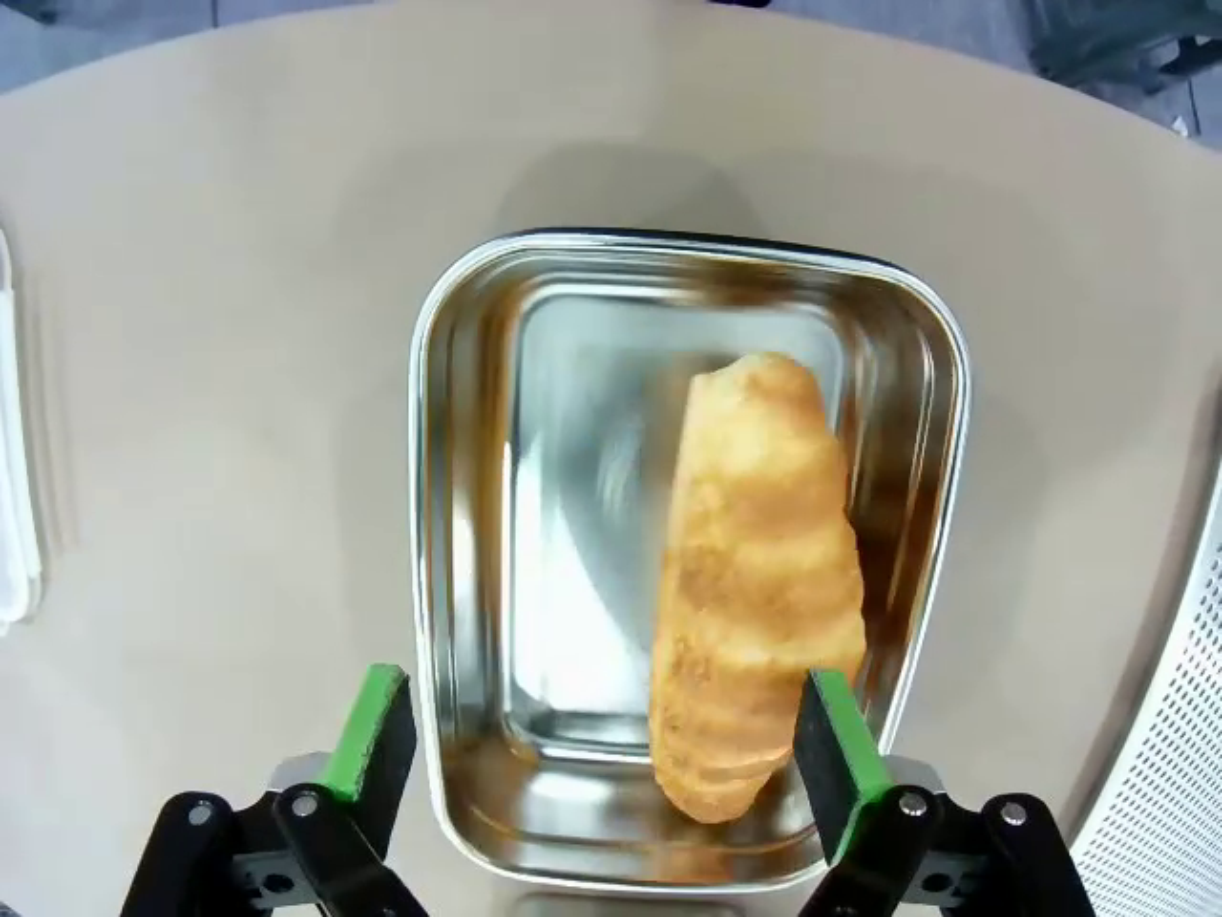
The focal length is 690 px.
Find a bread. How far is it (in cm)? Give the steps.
Location: (760, 572)
Edges: (661, 579), (860, 602)
Size in the image = sqrt((860 - 661)^2 + (602 - 579)^2) = 200 px
True size: about 5.0 cm
Distance from the camera = focal length * true size / size in the image = 690 * 5.0 / 200 = 17.2 cm
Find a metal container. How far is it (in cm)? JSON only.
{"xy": [562, 342], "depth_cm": 19.3}
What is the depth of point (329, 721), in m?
0.245
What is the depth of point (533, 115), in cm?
17.7
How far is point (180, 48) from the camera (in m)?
0.170
